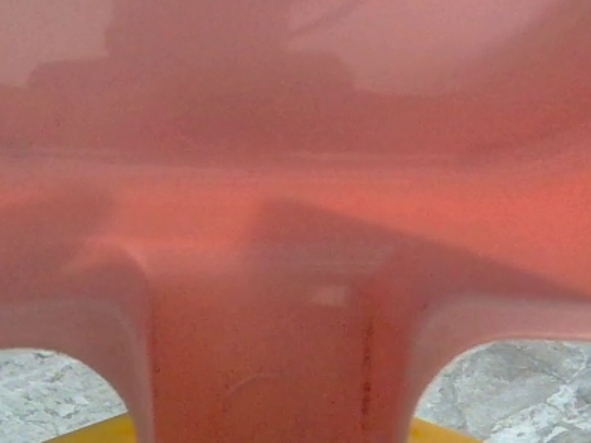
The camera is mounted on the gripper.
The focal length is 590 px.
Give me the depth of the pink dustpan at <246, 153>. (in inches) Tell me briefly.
That's 3.2 inches.
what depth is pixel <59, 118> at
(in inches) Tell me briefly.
Estimated at 3.0 inches.
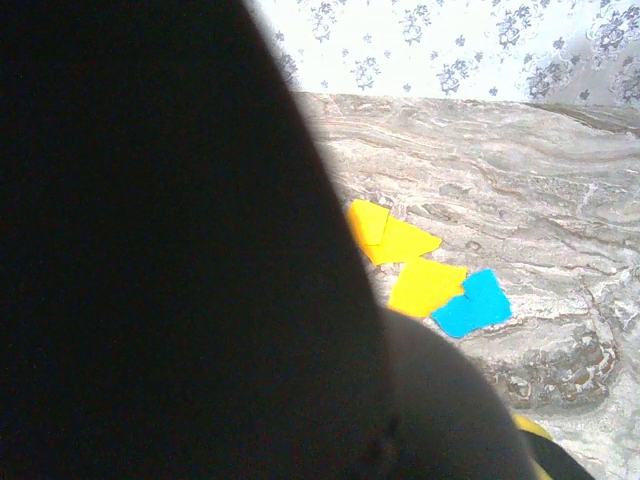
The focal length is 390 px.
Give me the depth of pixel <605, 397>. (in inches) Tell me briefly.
That's 11.2 inches.
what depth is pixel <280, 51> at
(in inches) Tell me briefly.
Estimated at 21.0 inches.
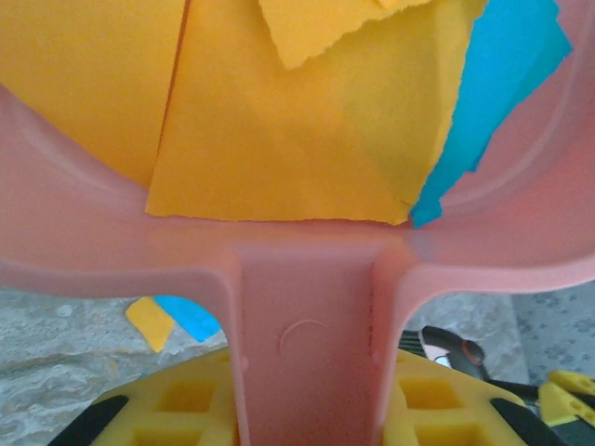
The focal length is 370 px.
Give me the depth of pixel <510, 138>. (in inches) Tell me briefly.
That's 3.2 inches.
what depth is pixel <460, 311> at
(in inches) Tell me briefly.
Estimated at 24.9 inches.
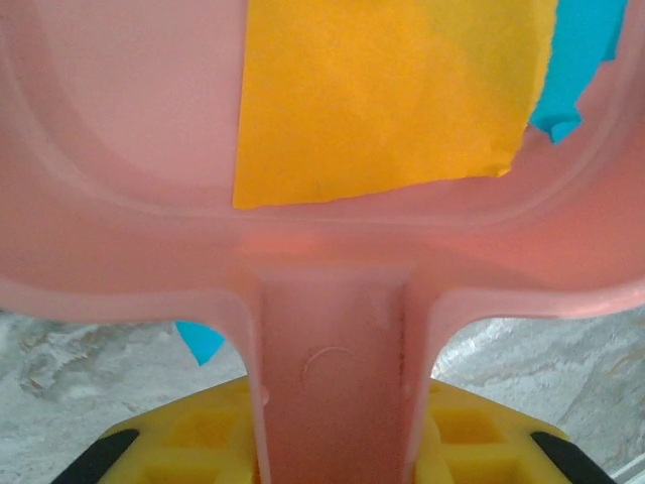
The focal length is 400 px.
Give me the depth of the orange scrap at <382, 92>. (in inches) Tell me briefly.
That's 3.1 inches.
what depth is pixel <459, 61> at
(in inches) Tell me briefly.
Estimated at 3.0 inches.
